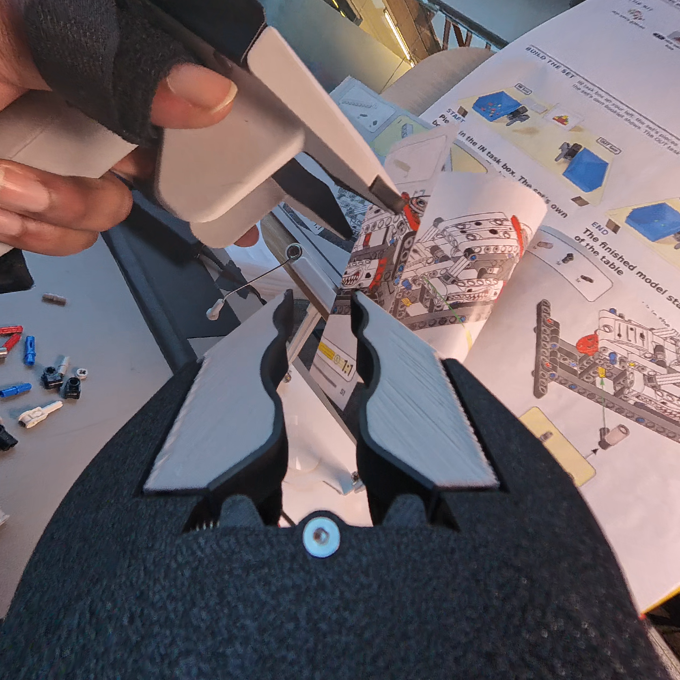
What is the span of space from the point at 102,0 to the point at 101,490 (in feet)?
0.366

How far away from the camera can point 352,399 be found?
208 millimetres

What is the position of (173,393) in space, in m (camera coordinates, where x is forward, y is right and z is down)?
(0.082, -0.043, 0.014)

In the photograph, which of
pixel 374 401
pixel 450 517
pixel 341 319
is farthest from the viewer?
pixel 341 319

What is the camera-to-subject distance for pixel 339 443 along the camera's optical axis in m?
0.376

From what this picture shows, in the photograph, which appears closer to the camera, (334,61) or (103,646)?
(103,646)

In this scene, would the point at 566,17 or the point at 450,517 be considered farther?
the point at 566,17

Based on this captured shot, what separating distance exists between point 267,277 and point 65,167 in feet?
1.444

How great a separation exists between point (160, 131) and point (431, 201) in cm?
16.0

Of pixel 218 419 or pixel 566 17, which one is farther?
pixel 566 17

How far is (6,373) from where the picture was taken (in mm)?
209

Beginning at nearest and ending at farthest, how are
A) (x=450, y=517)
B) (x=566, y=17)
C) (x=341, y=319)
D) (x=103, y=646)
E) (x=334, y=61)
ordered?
(x=103, y=646) < (x=450, y=517) < (x=341, y=319) < (x=566, y=17) < (x=334, y=61)

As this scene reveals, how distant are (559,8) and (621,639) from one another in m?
4.551

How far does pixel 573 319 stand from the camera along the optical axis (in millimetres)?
197

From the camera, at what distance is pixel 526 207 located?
7.70 inches

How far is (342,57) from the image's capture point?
3998mm

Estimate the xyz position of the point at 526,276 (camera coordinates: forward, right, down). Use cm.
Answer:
(20.3, 11.3, -3.9)

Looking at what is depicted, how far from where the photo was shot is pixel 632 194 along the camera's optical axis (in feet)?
0.701

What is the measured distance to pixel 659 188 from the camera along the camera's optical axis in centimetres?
21.3

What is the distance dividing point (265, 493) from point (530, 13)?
457.3 cm

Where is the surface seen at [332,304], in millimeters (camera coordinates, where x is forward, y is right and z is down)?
(217, -6, -24)

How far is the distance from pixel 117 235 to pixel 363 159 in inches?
14.86

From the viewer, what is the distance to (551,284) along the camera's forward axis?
0.652 feet
